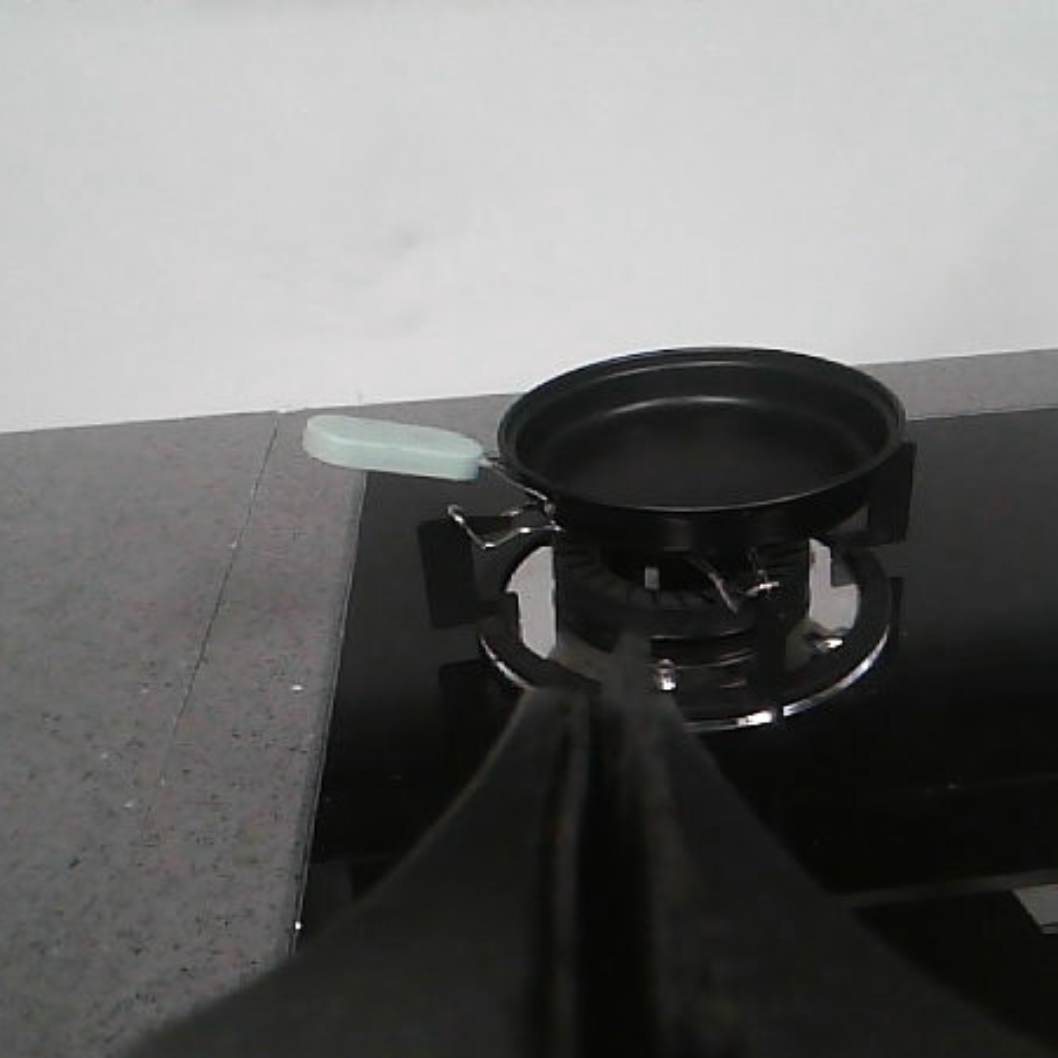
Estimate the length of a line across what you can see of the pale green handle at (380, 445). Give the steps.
Real size ~ 6.4 cm
Opposite edges: (306, 436), (483, 458)
Apparent size = sqrt((483 - 306)**2 + (458 - 436)**2) = 178 px
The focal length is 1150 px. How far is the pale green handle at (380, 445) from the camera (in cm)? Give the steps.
Depth = focal length * real size / apparent size = 1150 * 6.4 / 178 = 41.3 cm
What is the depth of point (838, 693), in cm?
44.8
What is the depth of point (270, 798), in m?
0.417
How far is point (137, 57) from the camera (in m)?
0.622
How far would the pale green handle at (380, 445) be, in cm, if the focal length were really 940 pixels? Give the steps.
Depth = focal length * real size / apparent size = 940 * 6.4 / 178 = 33.8 cm
